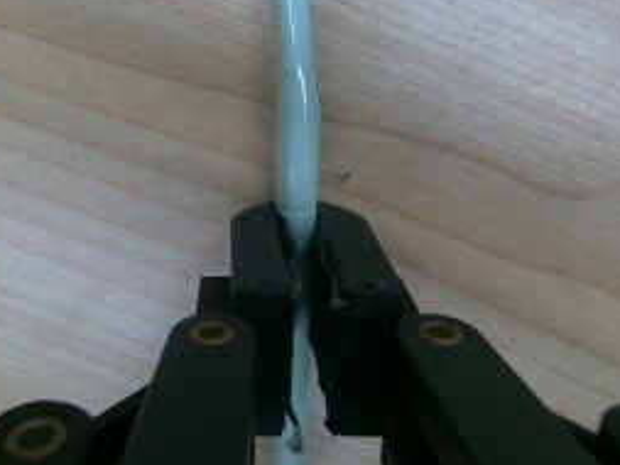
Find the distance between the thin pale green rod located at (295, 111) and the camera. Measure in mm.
96 millimeters.
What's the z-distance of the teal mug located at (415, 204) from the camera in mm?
Can't see any teal mug.
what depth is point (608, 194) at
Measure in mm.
108 millimeters.
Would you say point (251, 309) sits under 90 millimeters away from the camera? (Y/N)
Y.
